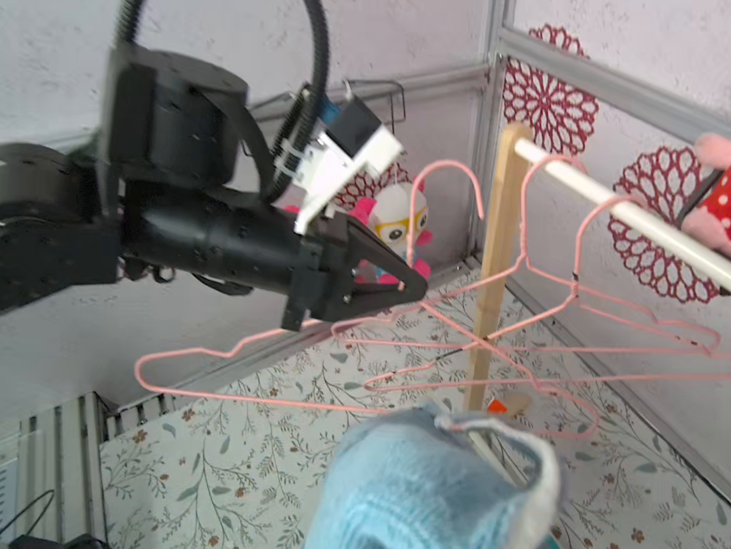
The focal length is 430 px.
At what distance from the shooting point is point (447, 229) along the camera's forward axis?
0.905 m

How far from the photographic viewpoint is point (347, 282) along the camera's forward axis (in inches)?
12.03

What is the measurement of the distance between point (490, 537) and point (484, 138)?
809 millimetres

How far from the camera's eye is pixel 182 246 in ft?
0.945

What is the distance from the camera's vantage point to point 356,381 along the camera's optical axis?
72.9 centimetres

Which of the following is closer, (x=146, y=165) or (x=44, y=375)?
(x=146, y=165)

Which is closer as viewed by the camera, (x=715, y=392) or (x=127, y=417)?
(x=715, y=392)

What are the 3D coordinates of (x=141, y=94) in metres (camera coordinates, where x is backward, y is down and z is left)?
(-0.245, -0.087, 0.113)

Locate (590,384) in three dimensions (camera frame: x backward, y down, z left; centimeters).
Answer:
(-67.6, 17.4, -38.5)

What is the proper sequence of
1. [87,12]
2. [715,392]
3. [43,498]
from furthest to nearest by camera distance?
[43,498] > [715,392] > [87,12]

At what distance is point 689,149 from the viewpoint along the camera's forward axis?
47.8cm

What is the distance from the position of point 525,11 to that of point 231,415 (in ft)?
2.441

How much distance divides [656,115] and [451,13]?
342mm

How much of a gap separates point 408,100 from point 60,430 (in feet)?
2.282

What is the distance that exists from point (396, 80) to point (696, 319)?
556 mm

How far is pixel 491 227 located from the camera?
1.259 ft

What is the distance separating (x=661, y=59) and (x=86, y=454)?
92.2cm

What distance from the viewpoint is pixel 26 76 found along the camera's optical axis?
1.657 feet

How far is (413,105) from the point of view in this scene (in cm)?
69.5

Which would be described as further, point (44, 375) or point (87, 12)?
point (44, 375)

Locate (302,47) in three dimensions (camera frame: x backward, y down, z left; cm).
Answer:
(-59.0, -28.3, 7.8)

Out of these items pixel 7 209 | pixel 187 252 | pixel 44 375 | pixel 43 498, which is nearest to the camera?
pixel 7 209

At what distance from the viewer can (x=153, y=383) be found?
80.4 centimetres
